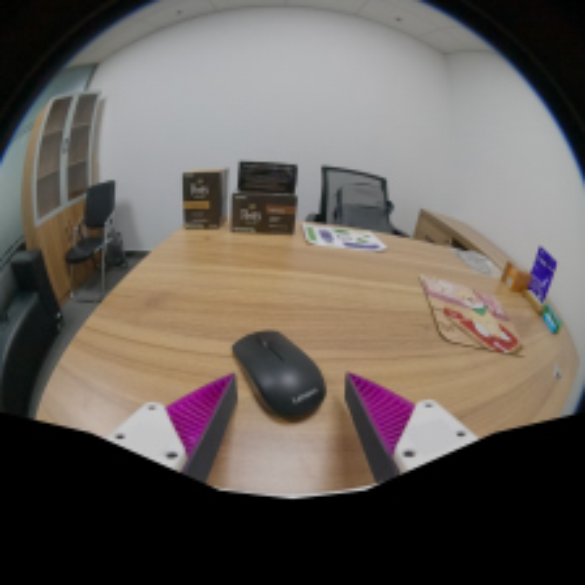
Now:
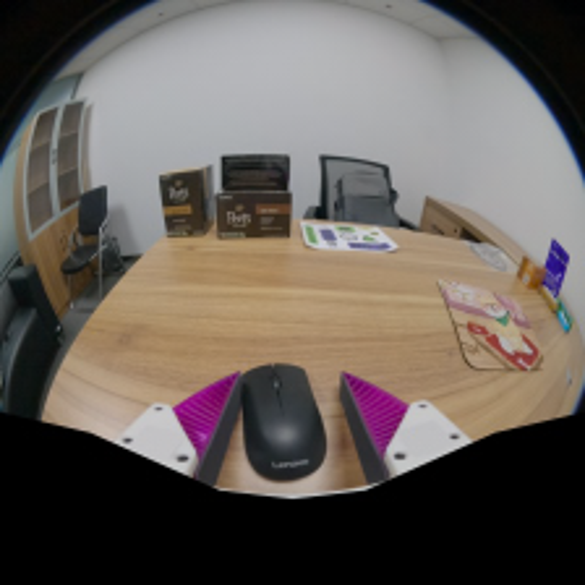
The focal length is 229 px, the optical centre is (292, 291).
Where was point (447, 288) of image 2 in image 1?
[428, 281]
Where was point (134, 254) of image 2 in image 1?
[138, 250]
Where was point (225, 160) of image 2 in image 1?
[243, 165]
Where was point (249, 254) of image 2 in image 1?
[259, 245]
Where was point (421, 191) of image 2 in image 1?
[418, 205]
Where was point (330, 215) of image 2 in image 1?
[329, 221]
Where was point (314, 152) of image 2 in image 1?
[317, 163]
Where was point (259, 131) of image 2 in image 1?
[266, 140]
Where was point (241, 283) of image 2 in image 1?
[253, 266]
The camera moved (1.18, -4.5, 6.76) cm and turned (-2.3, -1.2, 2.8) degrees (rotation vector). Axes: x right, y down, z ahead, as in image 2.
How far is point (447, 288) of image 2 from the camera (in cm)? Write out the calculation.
In image 1: (428, 281)
Lens distortion: too large to triangulate
Estimated depth ≈ 33.7 cm
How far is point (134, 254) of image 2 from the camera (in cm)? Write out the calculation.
In image 1: (138, 250)
Lens distortion: too large to triangulate
Estimated depth ≈ 172.7 cm
